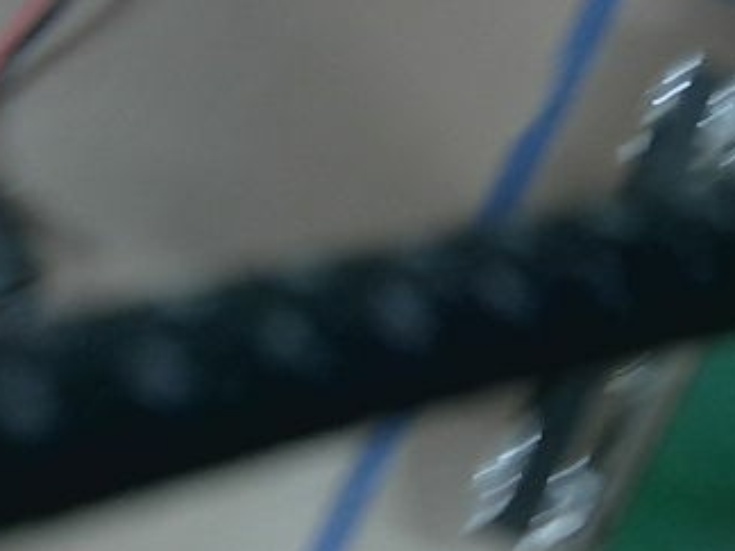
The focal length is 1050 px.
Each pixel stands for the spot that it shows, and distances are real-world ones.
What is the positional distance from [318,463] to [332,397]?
0.120m

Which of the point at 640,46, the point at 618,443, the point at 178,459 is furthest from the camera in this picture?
the point at 640,46

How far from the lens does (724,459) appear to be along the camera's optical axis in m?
0.233

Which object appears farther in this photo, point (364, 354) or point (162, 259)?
point (162, 259)

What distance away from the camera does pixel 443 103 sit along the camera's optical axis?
0.299 metres

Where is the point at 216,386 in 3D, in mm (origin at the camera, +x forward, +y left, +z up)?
(186, 26, -19)

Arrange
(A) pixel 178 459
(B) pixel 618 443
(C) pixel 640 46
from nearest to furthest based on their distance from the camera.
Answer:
(A) pixel 178 459 < (B) pixel 618 443 < (C) pixel 640 46

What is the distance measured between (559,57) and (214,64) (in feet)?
0.320

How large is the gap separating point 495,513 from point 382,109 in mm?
122

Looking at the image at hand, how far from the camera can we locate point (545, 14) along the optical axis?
0.297 metres

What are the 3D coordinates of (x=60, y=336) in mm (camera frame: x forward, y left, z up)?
(192, 54, -11)

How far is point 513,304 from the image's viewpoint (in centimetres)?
20.1

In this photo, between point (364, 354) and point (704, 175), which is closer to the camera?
point (364, 354)

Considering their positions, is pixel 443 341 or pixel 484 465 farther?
pixel 484 465

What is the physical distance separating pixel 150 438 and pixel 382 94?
0.478 feet

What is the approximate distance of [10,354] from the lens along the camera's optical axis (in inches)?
7.43

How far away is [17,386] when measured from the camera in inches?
7.19

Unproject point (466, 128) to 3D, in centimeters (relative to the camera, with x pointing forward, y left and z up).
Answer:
(30.0, -2.8, 4.2)

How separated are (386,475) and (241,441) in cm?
12.4

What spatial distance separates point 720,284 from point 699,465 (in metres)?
0.047

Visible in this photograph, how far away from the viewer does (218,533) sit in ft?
1.016

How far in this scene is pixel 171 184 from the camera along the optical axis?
0.303 metres

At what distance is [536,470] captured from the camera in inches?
9.37
